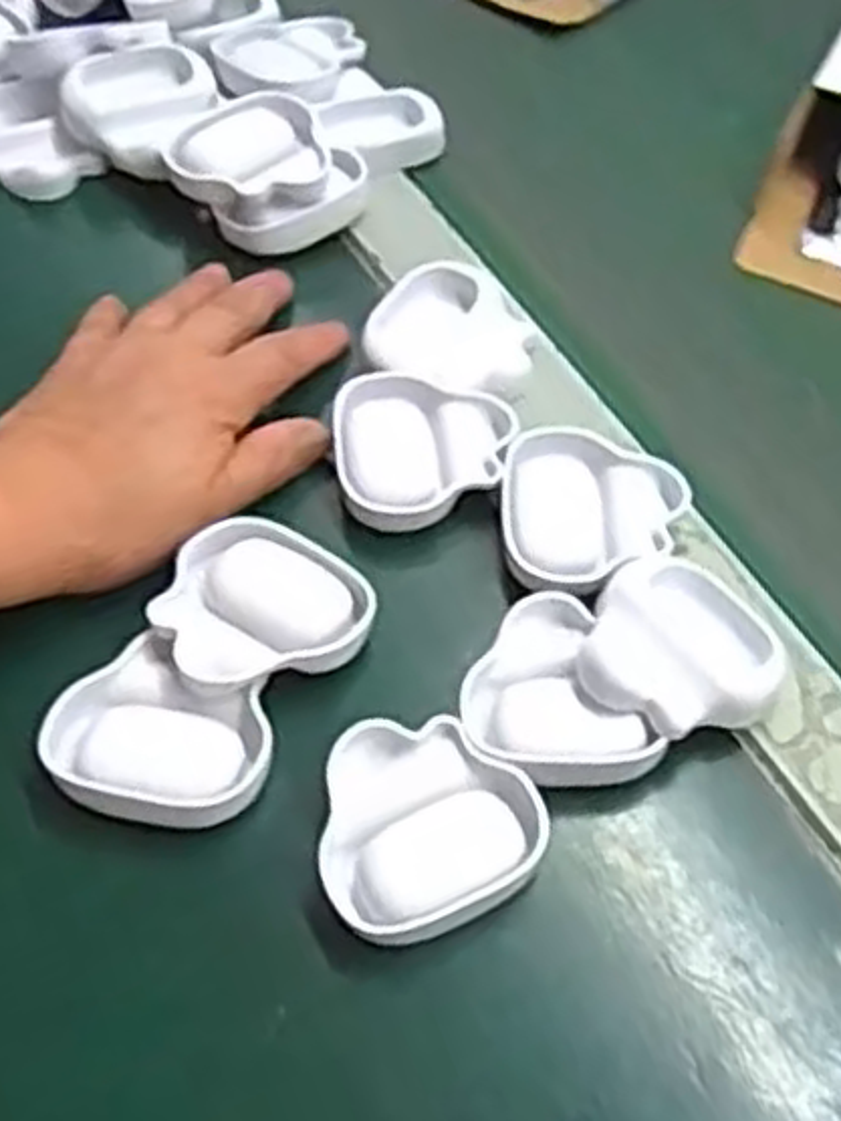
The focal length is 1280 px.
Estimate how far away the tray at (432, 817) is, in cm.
36.8
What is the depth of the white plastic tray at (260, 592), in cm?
39.8
